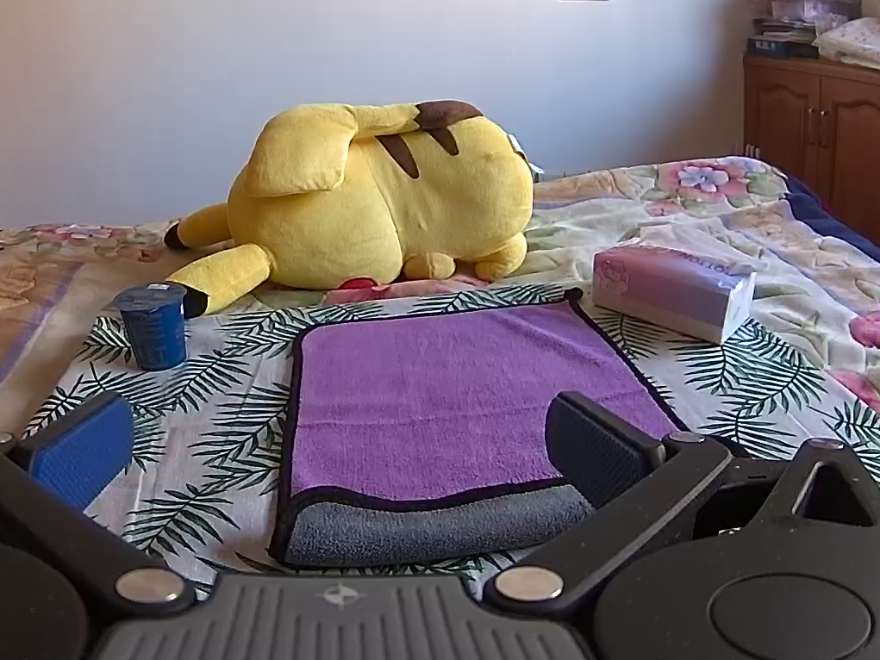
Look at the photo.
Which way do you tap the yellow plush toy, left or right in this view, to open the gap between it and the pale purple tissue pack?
Left.
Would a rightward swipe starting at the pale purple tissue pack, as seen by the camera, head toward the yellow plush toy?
No.
